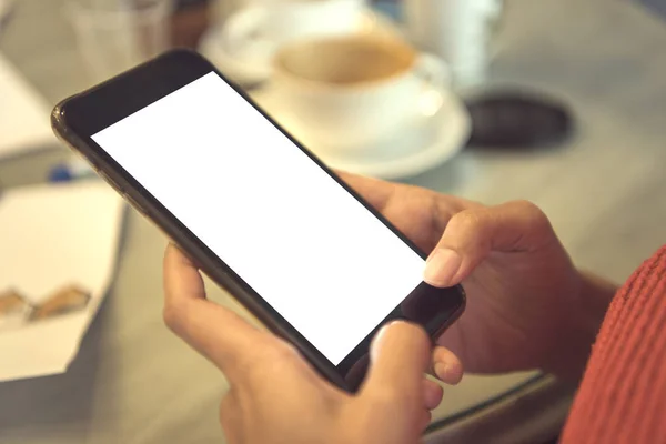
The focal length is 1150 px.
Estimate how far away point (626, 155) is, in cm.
61.8
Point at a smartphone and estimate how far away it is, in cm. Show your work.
Position in the image: (254, 209)
Edge pixels: (98, 86), (434, 335)
Size in pixels = √((434 − 98)² + (335 − 86)²) = 418 px
Real size ≈ 16.3 cm
Depth = focal length × real size / size in pixels = 1150 × 16.3 / 418 = 44.8 cm
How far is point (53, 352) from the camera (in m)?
0.487
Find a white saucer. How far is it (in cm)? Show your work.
Position in the image: (396, 145)
Edge pixels: (252, 97), (465, 143)
Size in pixels = √((465 − 252)² + (143 − 97)²) = 218 px
Real size ≈ 11.7 cm
Depth = focal length × real size / size in pixels = 1150 × 11.7 / 218 = 61.7 cm
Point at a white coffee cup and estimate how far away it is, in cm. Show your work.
Position in the image: (353, 89)
Edge pixels: (275, 93), (448, 80)
Size in pixels = √((448 − 275)² + (93 − 80)²) = 173 px
Real size ≈ 9.2 cm
Depth = focal length × real size / size in pixels = 1150 × 9.2 / 173 = 61.2 cm
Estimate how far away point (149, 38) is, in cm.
67.5
